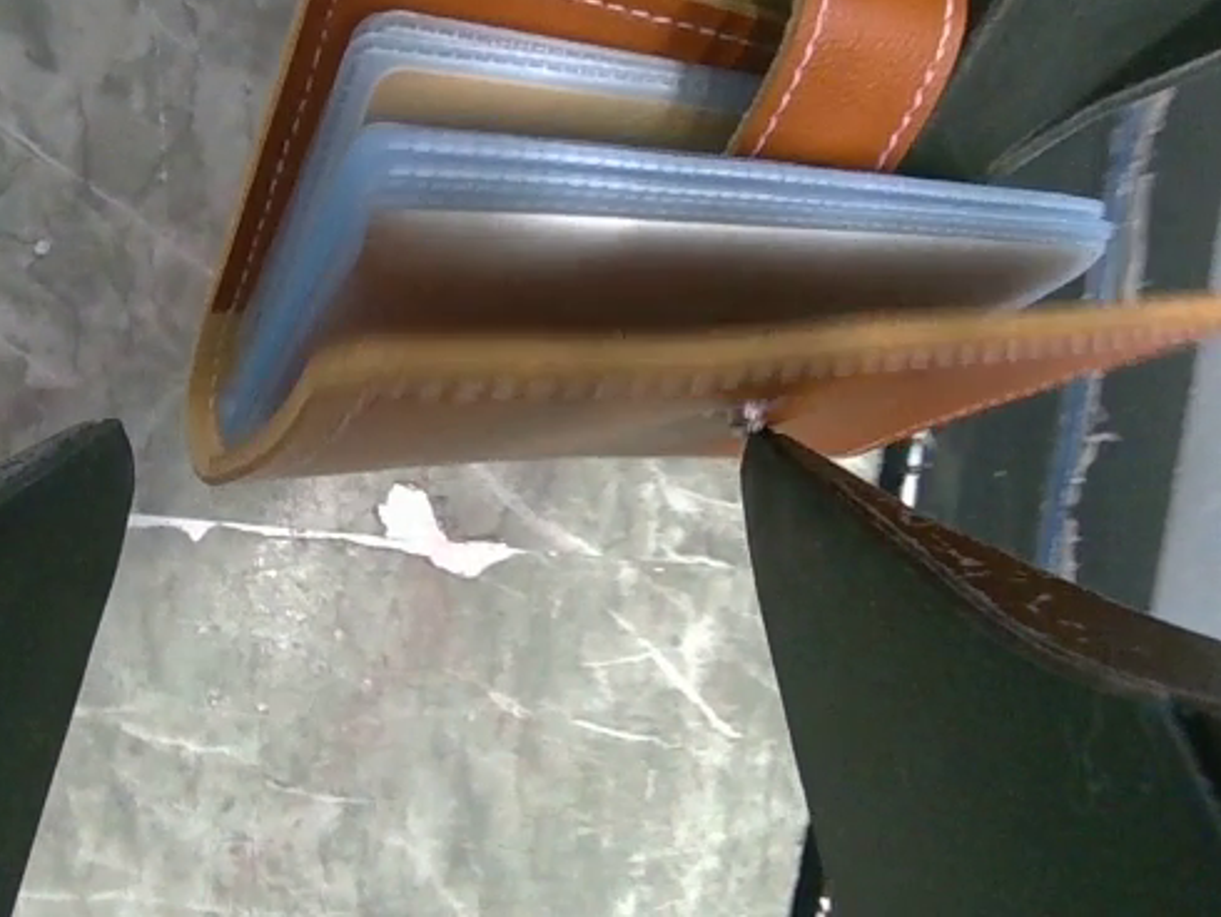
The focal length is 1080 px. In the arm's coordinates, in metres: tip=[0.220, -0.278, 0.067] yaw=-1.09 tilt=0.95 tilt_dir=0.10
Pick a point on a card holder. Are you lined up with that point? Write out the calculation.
Card holder: at (409, 345)
Spot straight below the gripper: (431, 451)
Offset right in the picture ≈ -0.023 m
Offset up in the picture ≈ 0.016 m
Picture right, in the arm's axes = (cos(yaw), sin(yaw)) = (cos(-1.09), sin(-1.09)) = (0.462, -0.887)
Picture up, in the arm's axes = (-sin(yaw), cos(yaw)) = (0.887, 0.462)
Move = offset right * picture right + offset up * picture up = -0.023 * (0.462, -0.887) + 0.016 * (0.887, 0.462) = (0.004, 0.028) m
Goal = tip + move = (0.220, -0.278) + (0.004, 0.028) = (0.224, -0.250) m
Distance to move = sqrt(0.004^2 + 0.028^2) = 0.028 m
Lined up (within 0.02 m)? 0.028 >= 0.02, so no
